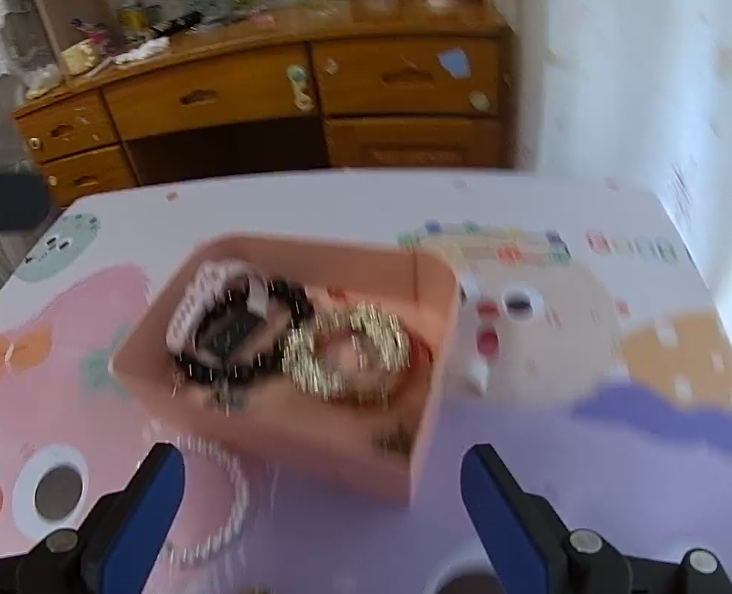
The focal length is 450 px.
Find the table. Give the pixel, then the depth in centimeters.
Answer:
(579, 470), 20.1 centimeters

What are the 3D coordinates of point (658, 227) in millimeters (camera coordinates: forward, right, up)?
(333, 259, 65)

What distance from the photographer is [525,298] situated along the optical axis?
289mm

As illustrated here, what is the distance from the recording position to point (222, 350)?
267 mm

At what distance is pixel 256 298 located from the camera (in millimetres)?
289

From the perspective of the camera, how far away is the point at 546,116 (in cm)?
44.2

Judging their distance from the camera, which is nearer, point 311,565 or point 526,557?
point 526,557

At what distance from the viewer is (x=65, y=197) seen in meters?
1.034

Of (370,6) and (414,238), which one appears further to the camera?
(370,6)

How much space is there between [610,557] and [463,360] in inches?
6.22

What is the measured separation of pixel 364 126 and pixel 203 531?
0.770m

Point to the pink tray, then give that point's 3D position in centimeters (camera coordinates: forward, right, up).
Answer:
(292, 437), at (18.4, -3.1, -6.0)

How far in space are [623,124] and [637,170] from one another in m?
0.049

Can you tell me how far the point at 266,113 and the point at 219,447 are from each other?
0.749 meters

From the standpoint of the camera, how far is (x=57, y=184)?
1.005 metres

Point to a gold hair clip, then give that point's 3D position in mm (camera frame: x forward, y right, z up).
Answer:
(347, 349), at (256, -10, -30)

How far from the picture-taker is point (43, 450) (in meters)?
0.233

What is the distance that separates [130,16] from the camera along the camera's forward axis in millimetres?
1056

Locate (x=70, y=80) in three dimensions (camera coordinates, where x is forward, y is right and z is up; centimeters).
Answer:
(86.5, -72.8, 57.2)

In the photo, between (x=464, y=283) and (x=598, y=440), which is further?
(x=464, y=283)
